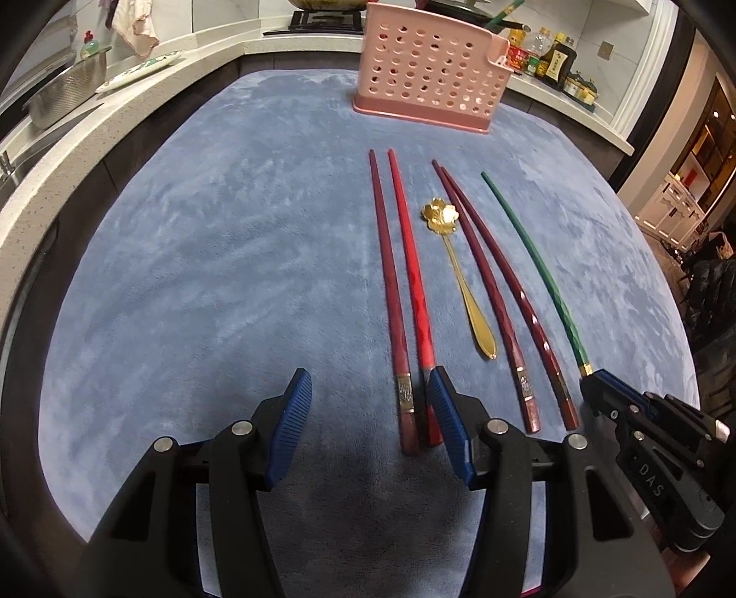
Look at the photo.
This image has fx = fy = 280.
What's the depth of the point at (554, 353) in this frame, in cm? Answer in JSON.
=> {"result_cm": 15.7}
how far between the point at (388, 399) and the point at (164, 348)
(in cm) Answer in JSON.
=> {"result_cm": 12.6}
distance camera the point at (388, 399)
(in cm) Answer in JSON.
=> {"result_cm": 13.2}
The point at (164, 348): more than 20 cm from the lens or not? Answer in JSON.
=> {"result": false}
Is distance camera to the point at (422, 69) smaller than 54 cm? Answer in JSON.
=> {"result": true}
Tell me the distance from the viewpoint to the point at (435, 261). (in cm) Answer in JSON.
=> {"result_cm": 18.1}
